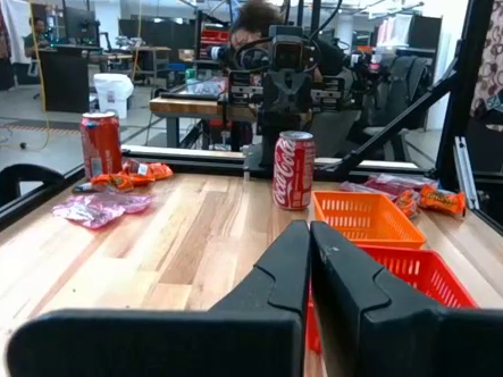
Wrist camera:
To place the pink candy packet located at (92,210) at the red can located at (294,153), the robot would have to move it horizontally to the right in the image.
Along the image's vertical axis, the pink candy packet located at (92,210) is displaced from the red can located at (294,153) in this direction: down.
